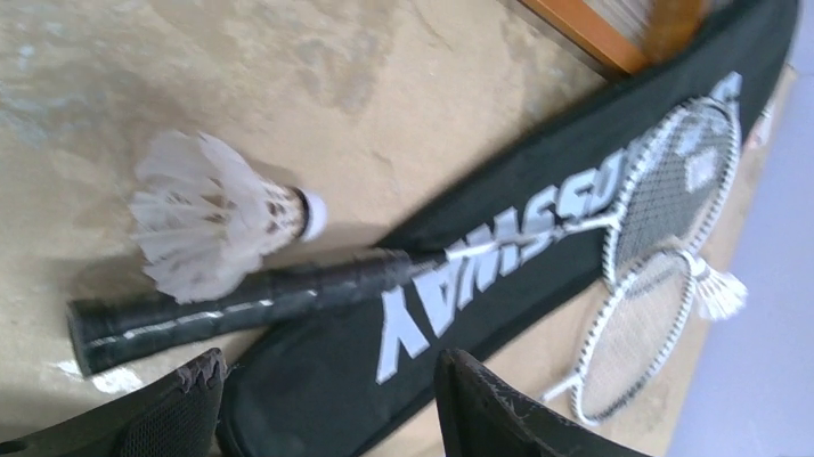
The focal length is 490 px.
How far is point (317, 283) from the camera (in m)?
0.236
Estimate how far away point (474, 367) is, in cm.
13.1
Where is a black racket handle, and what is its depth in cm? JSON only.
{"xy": [132, 327], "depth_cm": 18.7}
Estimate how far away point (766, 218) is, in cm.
72.6
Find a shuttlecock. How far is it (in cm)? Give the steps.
Location: (723, 293)
Edges: (697, 290), (743, 284)
Size in the image = sqrt((743 - 697)**2 + (290 - 284)**2) = 46 px
True size ~ 5.4 cm
Distance from the camera = focal length * true size / size in the image = 490 * 5.4 / 46 = 57.5 cm
